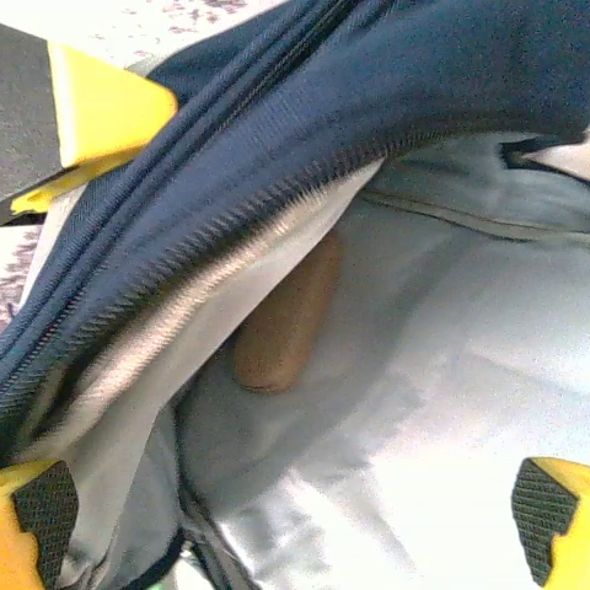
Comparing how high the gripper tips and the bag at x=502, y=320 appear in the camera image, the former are lower.
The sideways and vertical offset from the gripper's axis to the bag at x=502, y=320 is 144 mm to the right and 84 mm down.
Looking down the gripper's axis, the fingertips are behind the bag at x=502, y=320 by 223 mm.
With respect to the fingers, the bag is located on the right.
